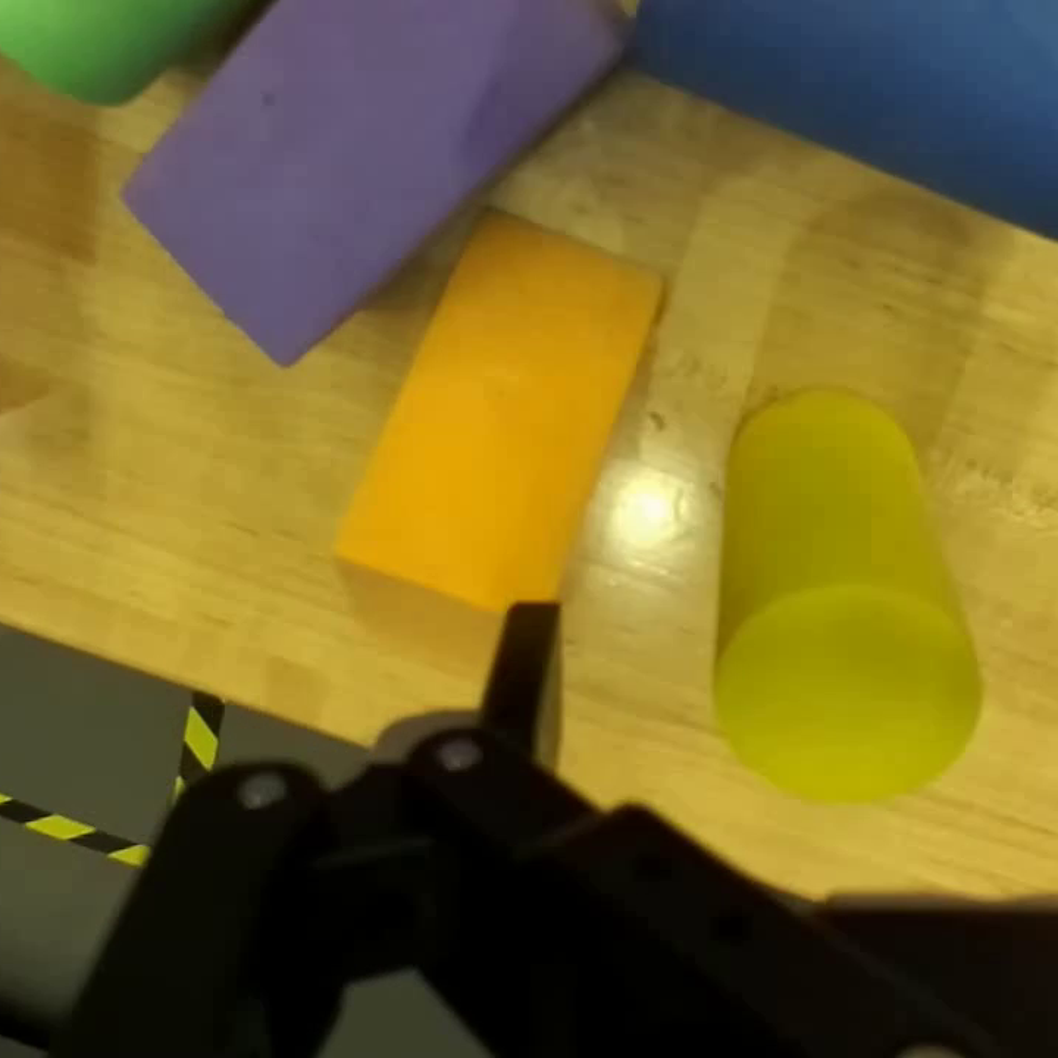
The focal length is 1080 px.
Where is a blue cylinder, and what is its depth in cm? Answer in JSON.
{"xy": [1002, 100], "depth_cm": 14.5}
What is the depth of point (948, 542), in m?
0.221
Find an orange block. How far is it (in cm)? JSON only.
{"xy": [466, 509], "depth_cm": 17.3}
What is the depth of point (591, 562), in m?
0.229
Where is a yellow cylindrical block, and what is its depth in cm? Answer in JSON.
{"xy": [845, 681], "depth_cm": 14.1}
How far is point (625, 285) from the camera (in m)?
0.198
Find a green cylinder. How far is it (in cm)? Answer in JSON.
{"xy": [94, 46], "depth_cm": 17.1}
